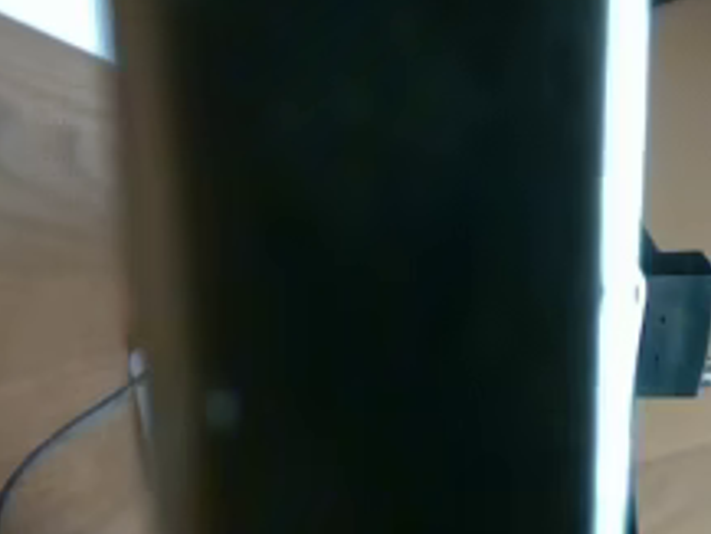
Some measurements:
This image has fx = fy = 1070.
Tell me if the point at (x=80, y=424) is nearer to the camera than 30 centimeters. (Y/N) N
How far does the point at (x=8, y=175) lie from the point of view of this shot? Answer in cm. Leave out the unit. 62.3
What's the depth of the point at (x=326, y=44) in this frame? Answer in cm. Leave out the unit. 5.5
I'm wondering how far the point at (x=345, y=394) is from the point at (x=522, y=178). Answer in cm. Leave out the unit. 1.6
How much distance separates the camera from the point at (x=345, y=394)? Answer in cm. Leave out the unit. 6.2
